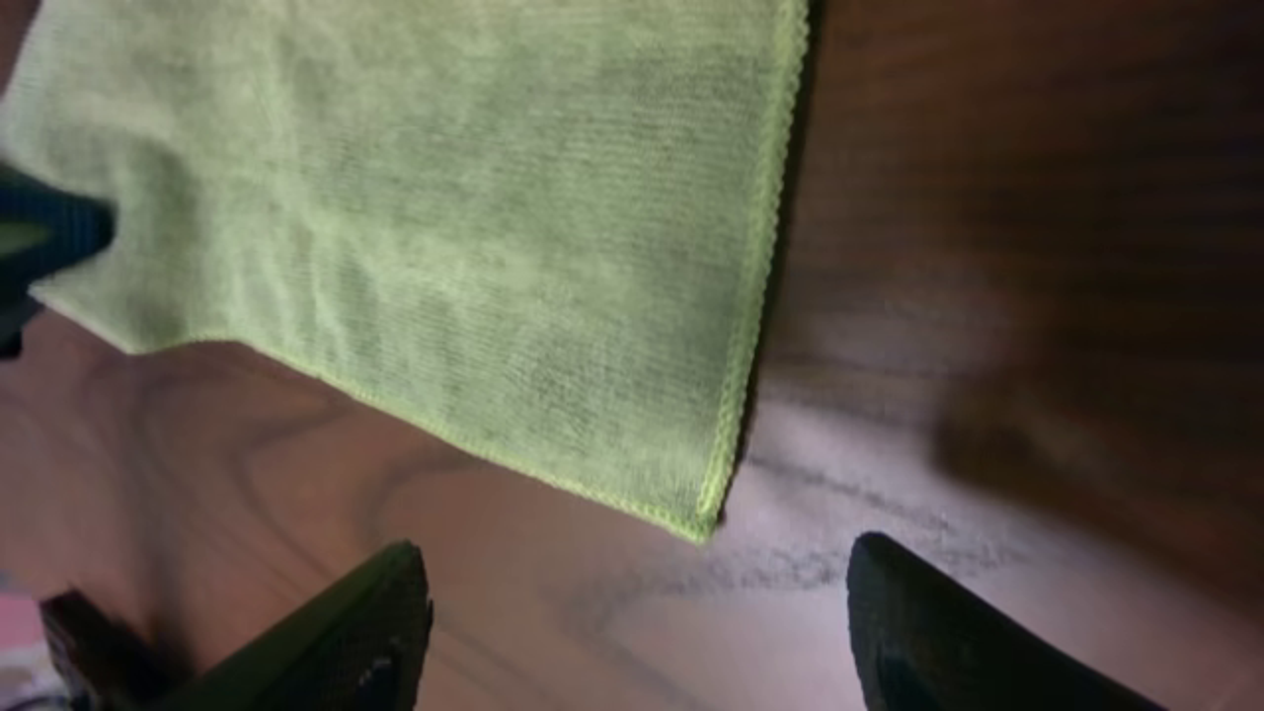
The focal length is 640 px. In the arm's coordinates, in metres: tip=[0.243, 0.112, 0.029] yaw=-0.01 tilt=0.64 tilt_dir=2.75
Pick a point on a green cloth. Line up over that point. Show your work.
Green cloth: pixel (441, 188)
Where the gripper would land: (745, 491)
Error right in the image ≈ -0.080 m
Error up in the image ≈ 0.061 m
Image right, in the arm's axes = (cos(yaw), sin(yaw)) = (cos(-0.01), sin(-0.01)) = (1.000, -0.010)
Image up, in the arm's axes = (-sin(yaw), cos(yaw)) = (0.010, 1.000)
Move = error right × image right + error up × image up = -0.080 × (1.000, -0.010) + 0.061 × (0.010, 1.000) = (-0.079, 0.062) m
New position = tip + move = (0.243, 0.112) + (-0.079, 0.062) = (0.164, 0.174) m
Distance to move = √((-0.079)² + 0.062²) = 0.100 m
Lined up before the move (within 0.02 m)? 0.100 ≥ 0.02, so no
